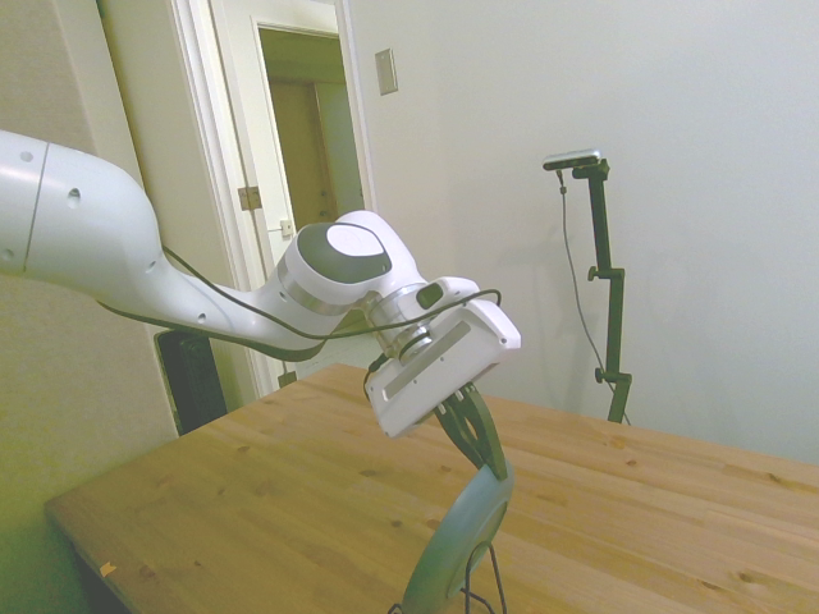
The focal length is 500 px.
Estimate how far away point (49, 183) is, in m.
0.362
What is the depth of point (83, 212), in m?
0.373
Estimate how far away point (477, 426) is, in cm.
52.1
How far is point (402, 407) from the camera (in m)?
0.574
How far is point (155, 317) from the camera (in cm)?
49.0
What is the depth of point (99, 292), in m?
0.425
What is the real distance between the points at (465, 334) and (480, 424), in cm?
9.4
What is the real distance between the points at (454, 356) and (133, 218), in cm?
32.4
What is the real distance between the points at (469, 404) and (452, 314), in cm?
9.7
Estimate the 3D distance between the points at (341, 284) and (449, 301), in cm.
11.5
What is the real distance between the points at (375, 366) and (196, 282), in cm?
22.7
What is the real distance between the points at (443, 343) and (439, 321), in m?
0.026
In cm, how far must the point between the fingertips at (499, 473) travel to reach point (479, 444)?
3.6
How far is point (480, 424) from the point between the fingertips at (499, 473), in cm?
5.4
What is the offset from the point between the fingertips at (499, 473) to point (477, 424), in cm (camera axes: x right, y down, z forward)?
-2.2, -5.0, 0.5
